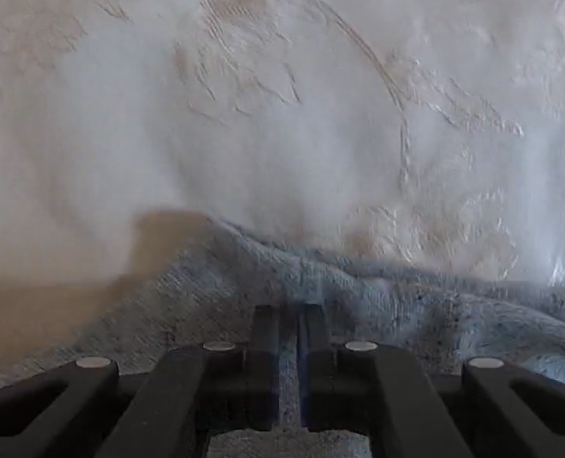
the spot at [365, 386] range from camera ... 0.101 m
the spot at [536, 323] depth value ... 0.164 m
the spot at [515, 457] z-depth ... 0.071 m
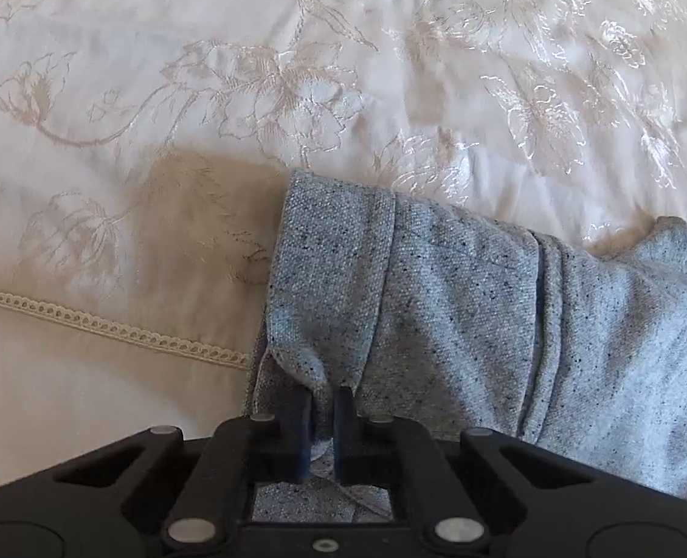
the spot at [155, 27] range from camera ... 0.199 m
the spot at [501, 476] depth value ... 0.074 m
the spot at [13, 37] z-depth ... 0.177 m
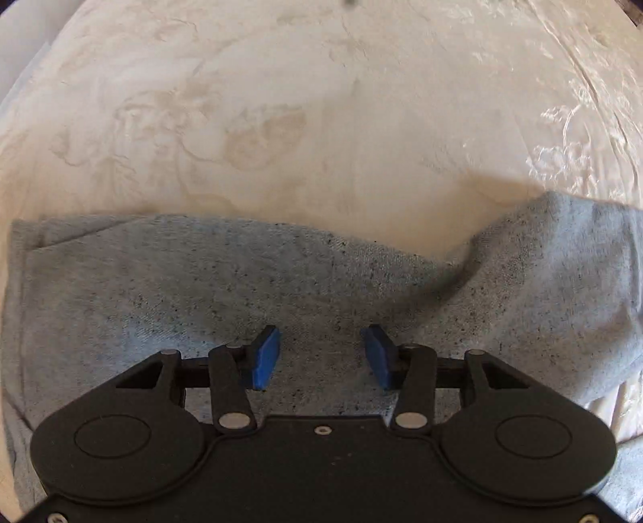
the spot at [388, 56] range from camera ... 0.228 m
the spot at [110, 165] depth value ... 0.193 m
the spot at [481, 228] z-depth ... 0.193 m
